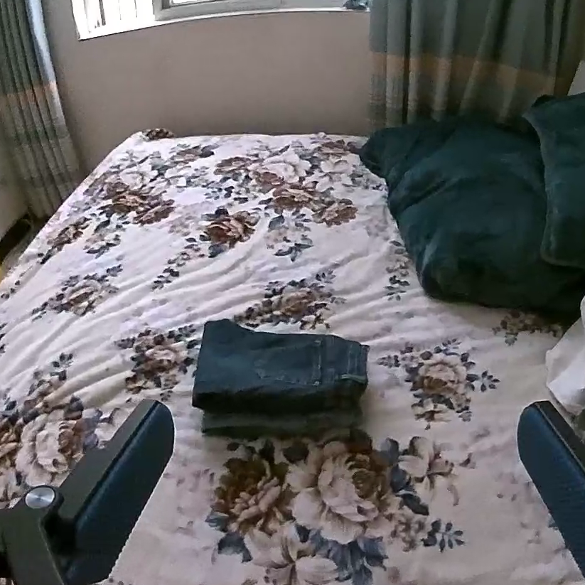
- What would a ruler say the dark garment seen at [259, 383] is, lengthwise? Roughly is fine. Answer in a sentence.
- Judging from the image, the dark garment seen at [259, 383] is about 30 centimetres long.
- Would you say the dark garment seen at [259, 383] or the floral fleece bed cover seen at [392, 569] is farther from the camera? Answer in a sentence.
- From the camera's viewpoint, the farther of the dark garment seen at [259, 383] and the floral fleece bed cover seen at [392, 569] is the dark garment.
